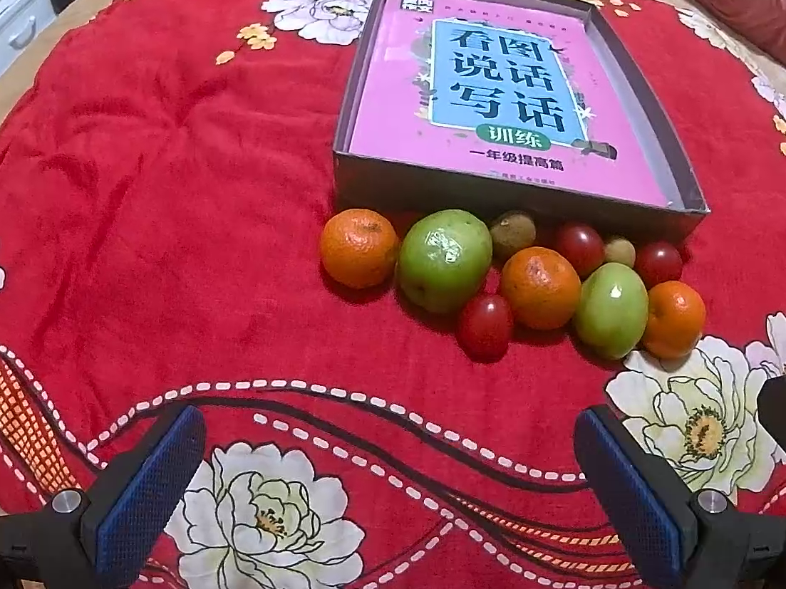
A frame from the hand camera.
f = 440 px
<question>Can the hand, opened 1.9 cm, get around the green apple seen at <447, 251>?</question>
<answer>Nope</answer>
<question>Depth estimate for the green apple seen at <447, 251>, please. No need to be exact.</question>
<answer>Approximately 20 cm.</answer>
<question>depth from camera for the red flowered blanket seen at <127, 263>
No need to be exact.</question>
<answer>About 21 cm from the camera.</answer>
